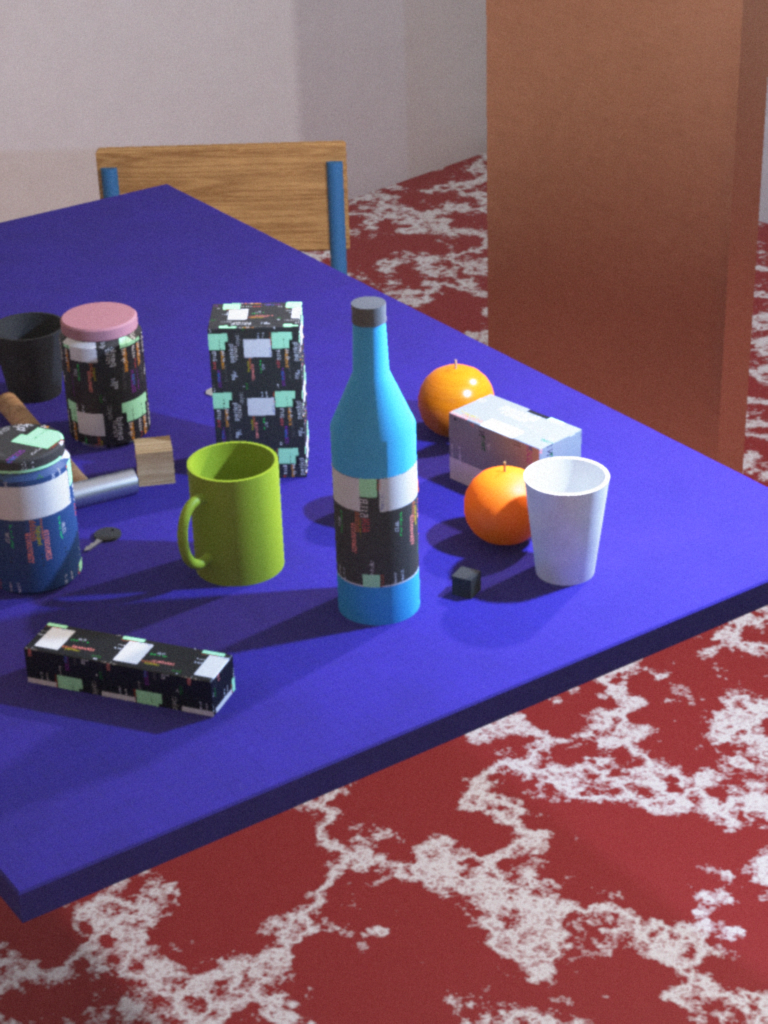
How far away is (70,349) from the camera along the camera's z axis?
6.812 ft

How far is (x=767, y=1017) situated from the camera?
8.498ft

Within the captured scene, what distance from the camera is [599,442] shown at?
2103mm

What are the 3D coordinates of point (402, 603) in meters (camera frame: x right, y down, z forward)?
(0.017, 0.084, 1.776)

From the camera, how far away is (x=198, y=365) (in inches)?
91.35

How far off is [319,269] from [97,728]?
1089 millimetres

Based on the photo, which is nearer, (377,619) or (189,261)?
(377,619)

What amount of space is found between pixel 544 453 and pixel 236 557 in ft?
1.077

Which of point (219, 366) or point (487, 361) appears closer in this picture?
point (219, 366)

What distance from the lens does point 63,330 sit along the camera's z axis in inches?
81.95

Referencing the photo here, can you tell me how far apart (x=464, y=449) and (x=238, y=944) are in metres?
1.050

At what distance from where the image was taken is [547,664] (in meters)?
1.711

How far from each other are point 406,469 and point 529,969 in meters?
1.192

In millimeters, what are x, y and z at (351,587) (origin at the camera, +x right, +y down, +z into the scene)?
(-30, 69, 1769)

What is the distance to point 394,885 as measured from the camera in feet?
9.375

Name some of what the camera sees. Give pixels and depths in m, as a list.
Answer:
- mug [233,514]: 1.813 m
- key [104,537]: 1.937 m

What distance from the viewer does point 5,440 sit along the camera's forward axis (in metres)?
1.817

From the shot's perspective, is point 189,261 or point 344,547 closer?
point 344,547
